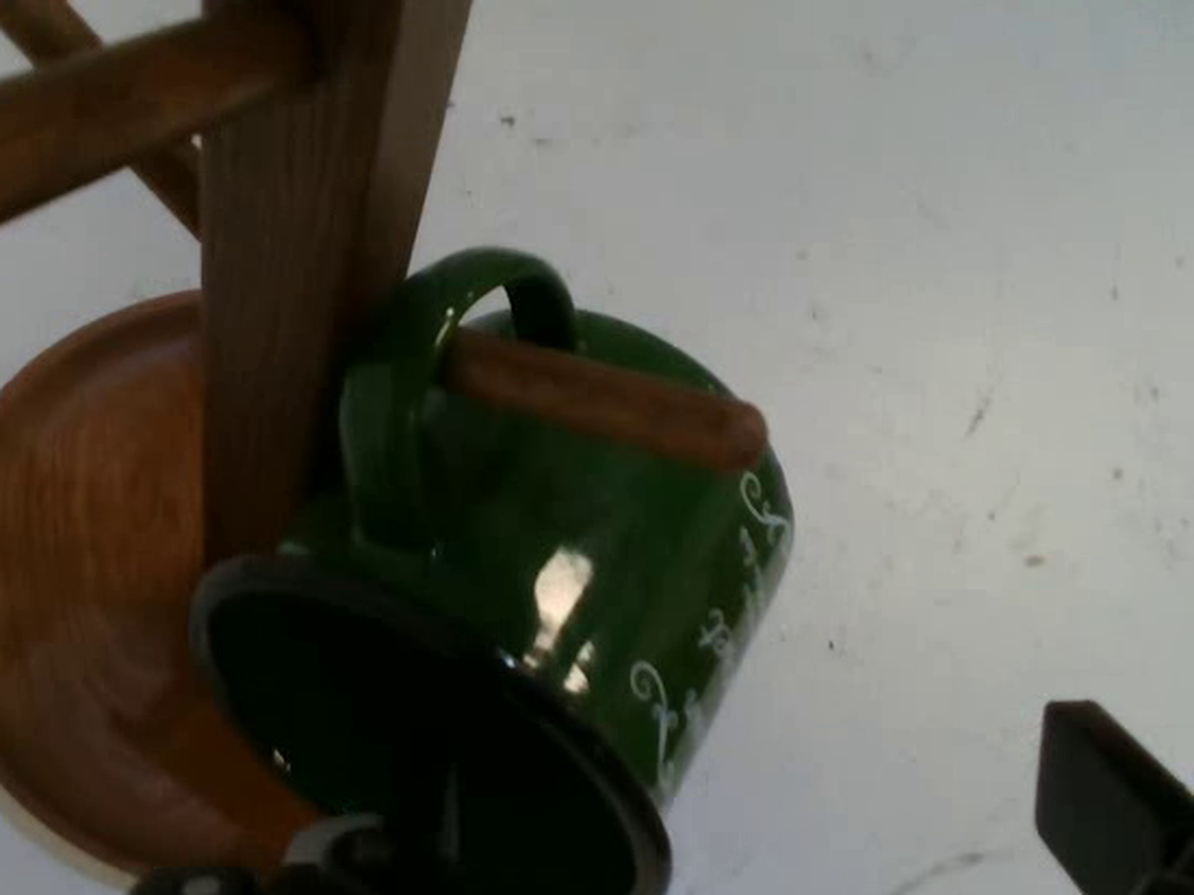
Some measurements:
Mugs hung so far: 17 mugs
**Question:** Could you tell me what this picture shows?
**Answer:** A green mug with white lettering hangs by its handle from a wooden peg on a stand, with a round brown wooden dish behind it on a scuffed white surface.

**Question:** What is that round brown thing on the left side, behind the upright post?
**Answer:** A wooden plate or shallow bowl

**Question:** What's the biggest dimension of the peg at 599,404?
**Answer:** Estimated 45 mm.

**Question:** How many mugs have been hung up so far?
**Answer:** So far, 17 mugs have been hung.

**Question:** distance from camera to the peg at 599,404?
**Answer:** 170 mm from the camera.

